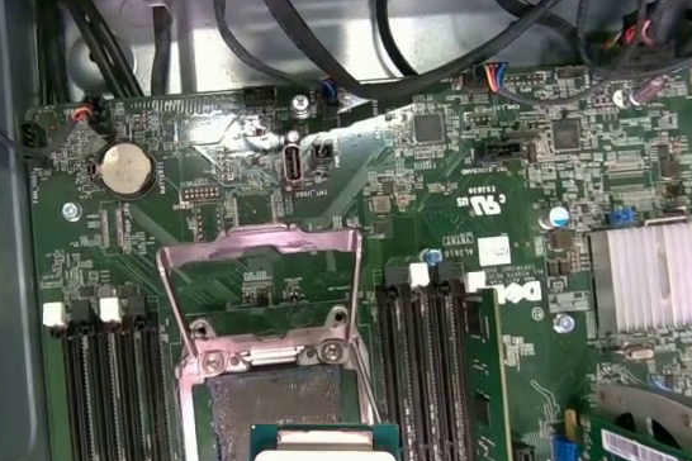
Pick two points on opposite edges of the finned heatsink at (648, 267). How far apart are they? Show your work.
True span ≈ 4.1 cm
Opposite edges: (645, 227), (653, 328)
Span in the image = √((653 − 645)² + (328 − 227)²) = 101 px
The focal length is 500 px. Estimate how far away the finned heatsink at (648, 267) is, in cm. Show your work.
Distance = focal length × true span / span in the image = 500 × 4.1 / 101 = 20.3 cm
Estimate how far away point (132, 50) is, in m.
0.218
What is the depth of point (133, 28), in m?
0.219
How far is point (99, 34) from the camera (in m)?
0.209
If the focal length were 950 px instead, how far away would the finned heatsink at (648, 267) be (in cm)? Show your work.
Distance = focal length × true span / span in the image = 950 × 4.1 / 101 = 38.6 cm
